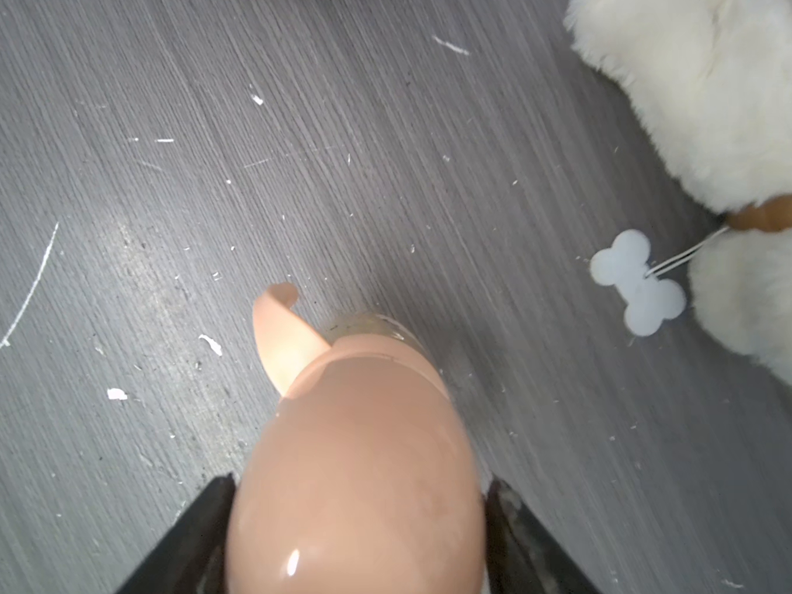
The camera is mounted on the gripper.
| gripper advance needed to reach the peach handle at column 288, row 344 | 0.046 meters |
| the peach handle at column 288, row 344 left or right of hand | Left |
